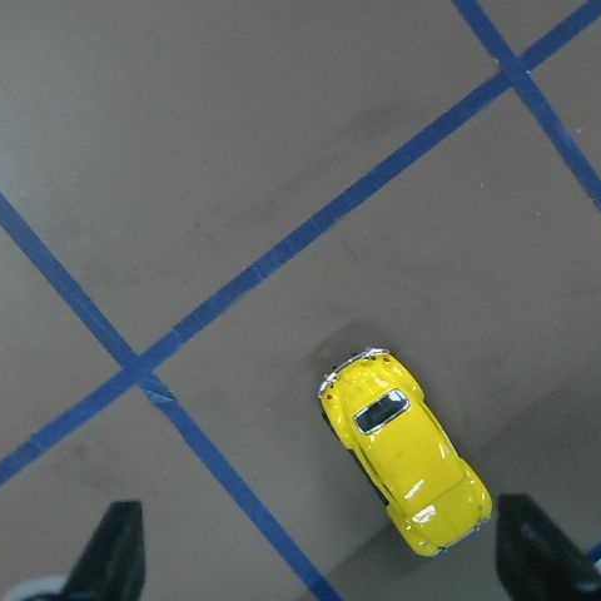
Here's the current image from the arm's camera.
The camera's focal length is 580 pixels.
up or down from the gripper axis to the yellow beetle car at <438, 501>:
down
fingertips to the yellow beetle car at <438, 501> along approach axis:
11 cm
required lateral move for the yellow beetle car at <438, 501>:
right
